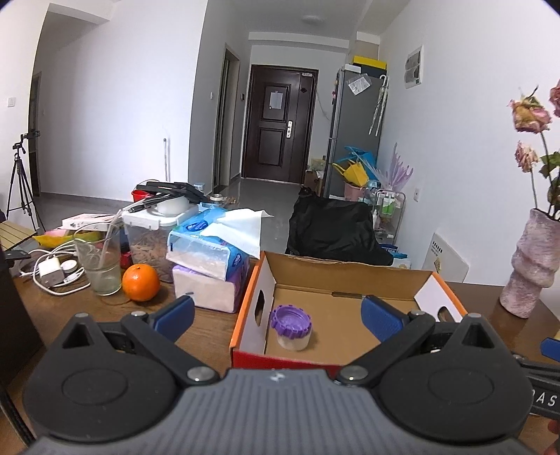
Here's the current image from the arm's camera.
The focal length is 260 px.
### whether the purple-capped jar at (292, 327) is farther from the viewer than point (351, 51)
No

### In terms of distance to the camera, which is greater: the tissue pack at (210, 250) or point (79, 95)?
Point (79, 95)

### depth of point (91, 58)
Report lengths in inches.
About 81.1 in

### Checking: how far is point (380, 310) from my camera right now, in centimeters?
About 11.6 cm

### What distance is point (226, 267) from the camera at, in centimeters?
About 35.8 cm

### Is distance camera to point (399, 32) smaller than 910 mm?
No

